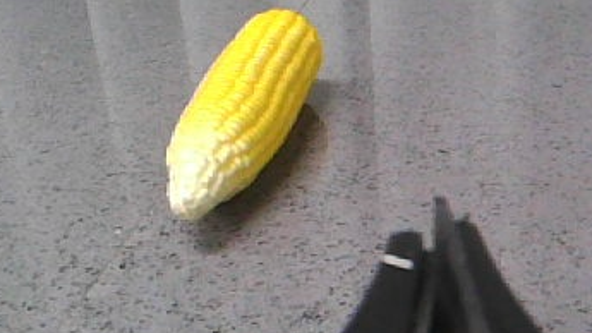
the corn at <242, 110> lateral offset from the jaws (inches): 3.2 to the left
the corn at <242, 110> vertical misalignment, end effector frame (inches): 3.0 down
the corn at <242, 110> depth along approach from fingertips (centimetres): 23.2
